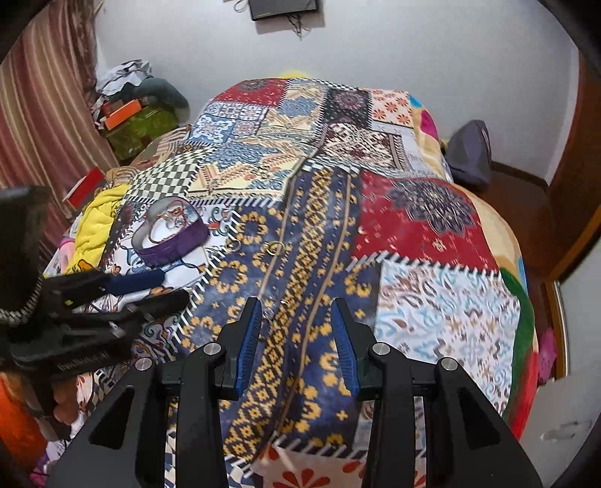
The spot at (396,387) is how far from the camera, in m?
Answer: 0.056
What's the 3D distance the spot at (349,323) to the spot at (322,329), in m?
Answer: 0.073
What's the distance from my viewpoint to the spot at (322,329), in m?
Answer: 0.161
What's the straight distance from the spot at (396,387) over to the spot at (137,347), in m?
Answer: 0.237
